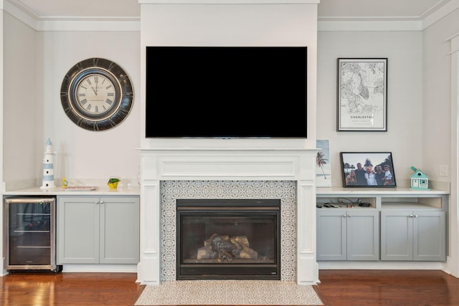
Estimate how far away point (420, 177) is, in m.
4.180
